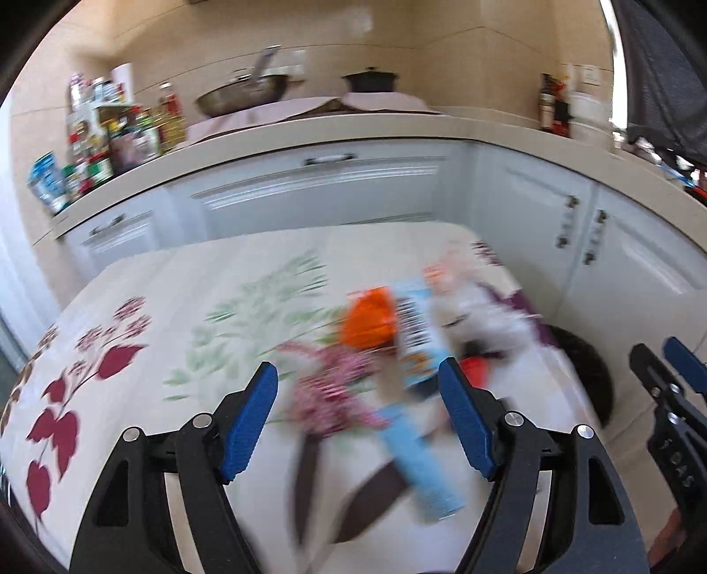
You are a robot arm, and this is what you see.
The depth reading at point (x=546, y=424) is 14.1 centimetres.
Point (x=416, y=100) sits 67.2 centimetres from the camera.
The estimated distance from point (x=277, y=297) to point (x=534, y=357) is 25.7 centimetres.
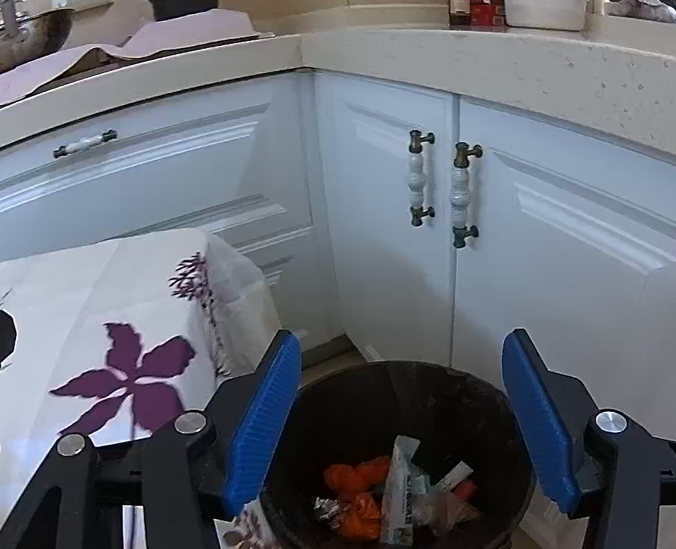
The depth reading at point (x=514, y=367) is 10.5 centimetres.
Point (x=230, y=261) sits 50.6 centimetres from the camera.
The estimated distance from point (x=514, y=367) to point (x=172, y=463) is 8.5 centimetres.
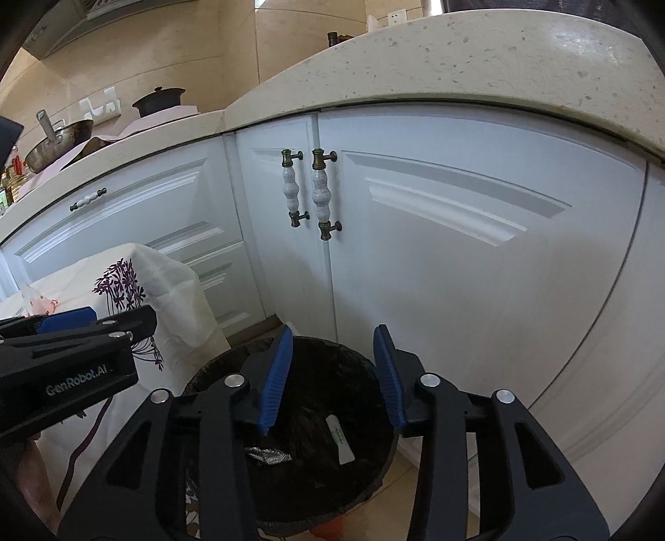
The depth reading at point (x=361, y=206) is 28.5 centimetres.
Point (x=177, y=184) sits 53.4 centimetres from the camera.
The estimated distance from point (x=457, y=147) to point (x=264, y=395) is 19.2 centimetres.
